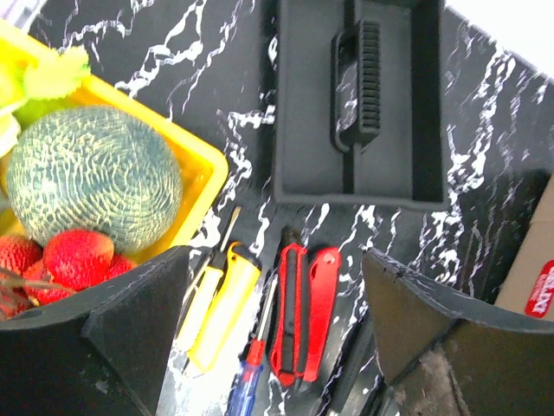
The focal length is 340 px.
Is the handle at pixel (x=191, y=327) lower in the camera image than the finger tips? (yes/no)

yes

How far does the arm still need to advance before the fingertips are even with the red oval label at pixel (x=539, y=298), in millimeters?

91 millimeters

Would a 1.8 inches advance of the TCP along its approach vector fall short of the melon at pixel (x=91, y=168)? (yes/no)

yes

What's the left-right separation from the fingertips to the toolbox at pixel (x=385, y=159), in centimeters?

right: 13 centimeters

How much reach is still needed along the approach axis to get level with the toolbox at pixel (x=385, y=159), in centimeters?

23 centimeters

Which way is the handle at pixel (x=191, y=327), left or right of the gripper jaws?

left

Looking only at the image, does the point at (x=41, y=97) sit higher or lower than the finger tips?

higher

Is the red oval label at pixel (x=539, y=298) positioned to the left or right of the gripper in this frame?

right

